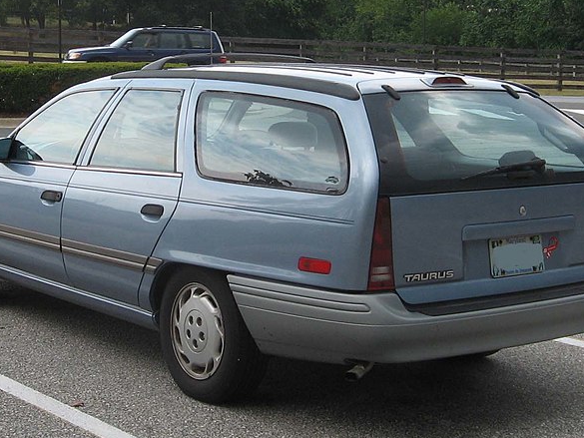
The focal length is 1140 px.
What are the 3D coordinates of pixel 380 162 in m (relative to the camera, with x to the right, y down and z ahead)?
(0.36, -0.23, 4.64)

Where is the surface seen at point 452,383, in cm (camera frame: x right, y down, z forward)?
(79, 81, 563)

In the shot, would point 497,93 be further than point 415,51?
No

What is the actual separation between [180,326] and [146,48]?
997 inches

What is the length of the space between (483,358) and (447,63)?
38256mm

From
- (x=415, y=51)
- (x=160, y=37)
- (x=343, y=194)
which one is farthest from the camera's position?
(x=415, y=51)

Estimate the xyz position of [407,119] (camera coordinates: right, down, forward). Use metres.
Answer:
(0.49, -0.43, 4.89)

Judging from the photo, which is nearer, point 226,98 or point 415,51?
point 226,98

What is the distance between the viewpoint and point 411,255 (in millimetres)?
4662

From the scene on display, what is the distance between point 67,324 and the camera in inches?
264

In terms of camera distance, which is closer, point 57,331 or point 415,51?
point 57,331

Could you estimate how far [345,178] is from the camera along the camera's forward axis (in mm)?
4683

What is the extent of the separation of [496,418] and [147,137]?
2195 mm

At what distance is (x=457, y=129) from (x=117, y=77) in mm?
2115

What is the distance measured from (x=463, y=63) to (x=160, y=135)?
124 ft

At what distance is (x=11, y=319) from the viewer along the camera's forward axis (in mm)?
6751

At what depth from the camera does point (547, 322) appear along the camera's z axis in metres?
4.97

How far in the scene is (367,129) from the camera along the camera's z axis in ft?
15.5

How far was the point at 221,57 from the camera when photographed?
7.74 m

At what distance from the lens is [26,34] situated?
1570 inches

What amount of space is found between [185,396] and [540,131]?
6.76ft

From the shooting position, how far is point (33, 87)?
2162cm

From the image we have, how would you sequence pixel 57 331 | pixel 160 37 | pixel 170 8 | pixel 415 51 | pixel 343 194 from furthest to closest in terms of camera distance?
pixel 170 8 → pixel 415 51 → pixel 160 37 → pixel 57 331 → pixel 343 194
